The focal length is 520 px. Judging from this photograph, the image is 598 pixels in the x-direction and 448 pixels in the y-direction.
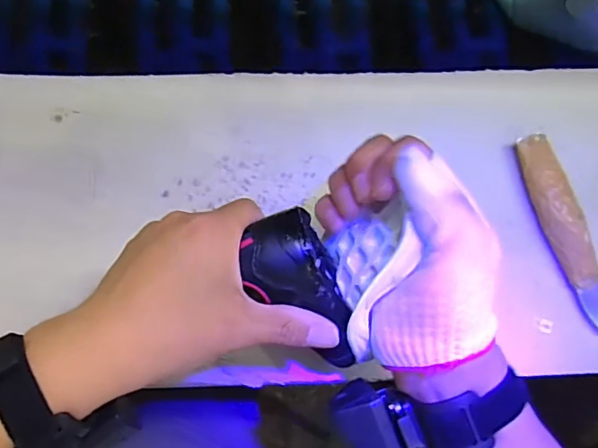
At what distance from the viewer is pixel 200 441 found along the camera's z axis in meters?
0.503

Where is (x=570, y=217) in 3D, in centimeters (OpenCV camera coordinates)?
(21.1, -0.3, 43.9)

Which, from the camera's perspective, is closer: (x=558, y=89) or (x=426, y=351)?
(x=426, y=351)

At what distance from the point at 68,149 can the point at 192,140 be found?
0.099 m

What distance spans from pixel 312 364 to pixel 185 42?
335mm

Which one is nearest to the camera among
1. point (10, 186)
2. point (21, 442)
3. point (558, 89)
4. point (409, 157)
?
point (21, 442)

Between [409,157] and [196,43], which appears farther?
[196,43]

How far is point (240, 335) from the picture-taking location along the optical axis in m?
0.286

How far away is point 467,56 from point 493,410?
36.7cm

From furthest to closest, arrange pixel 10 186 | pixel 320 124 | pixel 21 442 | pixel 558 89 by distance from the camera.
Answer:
pixel 558 89
pixel 320 124
pixel 10 186
pixel 21 442

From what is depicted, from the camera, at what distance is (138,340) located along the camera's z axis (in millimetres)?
256

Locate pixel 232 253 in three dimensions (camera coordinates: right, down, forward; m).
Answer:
(-0.038, 0.017, 0.283)

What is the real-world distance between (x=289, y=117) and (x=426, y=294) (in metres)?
0.215

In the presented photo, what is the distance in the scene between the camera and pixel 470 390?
1.013ft

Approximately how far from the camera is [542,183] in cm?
45.1

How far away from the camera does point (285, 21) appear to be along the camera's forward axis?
1.808 ft

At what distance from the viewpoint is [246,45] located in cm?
53.7

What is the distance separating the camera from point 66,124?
41.3 centimetres

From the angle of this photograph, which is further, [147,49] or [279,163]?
[147,49]

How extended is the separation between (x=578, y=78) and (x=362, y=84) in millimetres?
199

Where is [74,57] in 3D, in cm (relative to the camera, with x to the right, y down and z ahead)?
(-22.0, -16.0, 50.2)

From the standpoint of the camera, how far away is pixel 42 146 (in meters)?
0.405

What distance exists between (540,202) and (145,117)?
32.7cm
